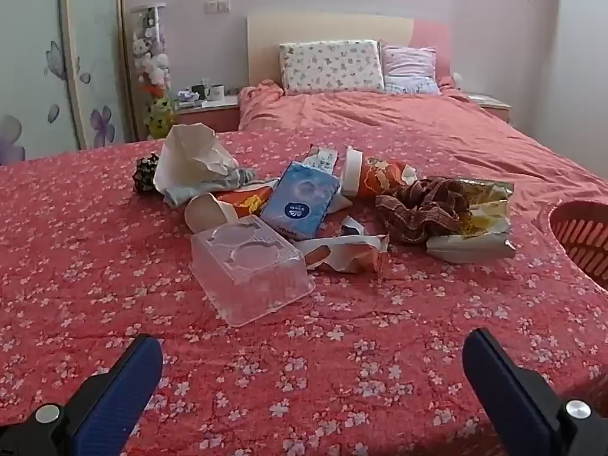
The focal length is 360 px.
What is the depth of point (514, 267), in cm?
29.8
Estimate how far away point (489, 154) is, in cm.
132.9
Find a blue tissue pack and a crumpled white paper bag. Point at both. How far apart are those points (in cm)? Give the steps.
Blue tissue pack: at (300, 200), depth ≈ 33.3 cm
Crumpled white paper bag: at (192, 158), depth ≈ 35.3 cm
Gap in the image plane ≈ 12.2 cm
Depth gap = 35.3 - 33.3 = 2.0 cm
Total distance = sqrt(gap in the image plane^2 + depth gap^2) = sqrt(12.2^2 + 2.0^2) = 12.4 cm
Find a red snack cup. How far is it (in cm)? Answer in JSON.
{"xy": [377, 177], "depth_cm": 37.4}
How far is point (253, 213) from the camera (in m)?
0.330
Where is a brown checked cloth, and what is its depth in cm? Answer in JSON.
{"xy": [425, 204], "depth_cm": 33.2}
